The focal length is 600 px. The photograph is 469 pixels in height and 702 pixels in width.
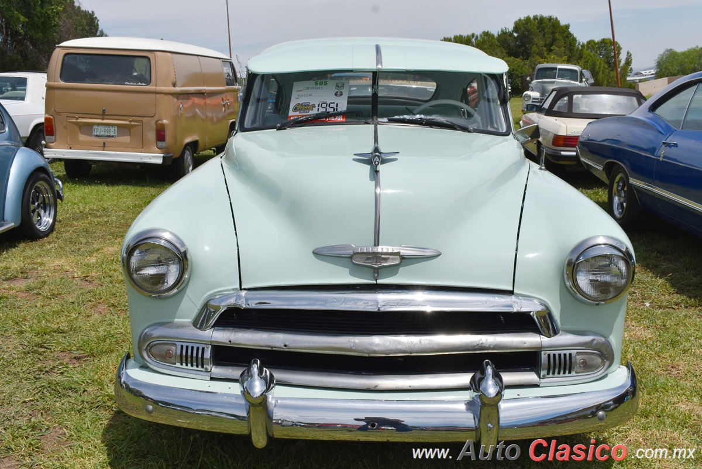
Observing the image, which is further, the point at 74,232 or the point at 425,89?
the point at 74,232

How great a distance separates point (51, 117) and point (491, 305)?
8.32 m

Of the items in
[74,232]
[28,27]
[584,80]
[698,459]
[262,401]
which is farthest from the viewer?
[28,27]

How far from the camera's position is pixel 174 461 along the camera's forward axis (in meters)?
2.61

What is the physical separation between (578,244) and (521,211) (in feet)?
1.07

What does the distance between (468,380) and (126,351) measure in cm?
228

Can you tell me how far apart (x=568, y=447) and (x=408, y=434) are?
92 cm

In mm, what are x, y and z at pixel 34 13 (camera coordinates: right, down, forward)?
(-12696, -8839, 23906)

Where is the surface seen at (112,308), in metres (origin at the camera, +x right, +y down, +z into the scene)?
(-1.73, 0.53, 4.31)

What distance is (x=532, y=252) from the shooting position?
233 cm

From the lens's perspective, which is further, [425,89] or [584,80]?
[584,80]

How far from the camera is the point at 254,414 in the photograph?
6.90 feet

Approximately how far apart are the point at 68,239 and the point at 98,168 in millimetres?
4986

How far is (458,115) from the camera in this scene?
357 centimetres

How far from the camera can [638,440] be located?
110 inches

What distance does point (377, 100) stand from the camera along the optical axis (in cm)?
343

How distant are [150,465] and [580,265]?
200 centimetres

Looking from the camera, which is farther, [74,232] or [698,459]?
[74,232]

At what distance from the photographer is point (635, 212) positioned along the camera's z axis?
5.84 m

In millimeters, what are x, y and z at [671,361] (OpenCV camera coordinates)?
(1911, 757, 3559)

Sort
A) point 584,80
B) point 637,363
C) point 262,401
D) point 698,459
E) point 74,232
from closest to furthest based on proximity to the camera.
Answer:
point 262,401, point 698,459, point 637,363, point 74,232, point 584,80

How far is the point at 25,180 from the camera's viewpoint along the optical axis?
18.5 feet

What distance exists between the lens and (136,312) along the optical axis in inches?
93.6
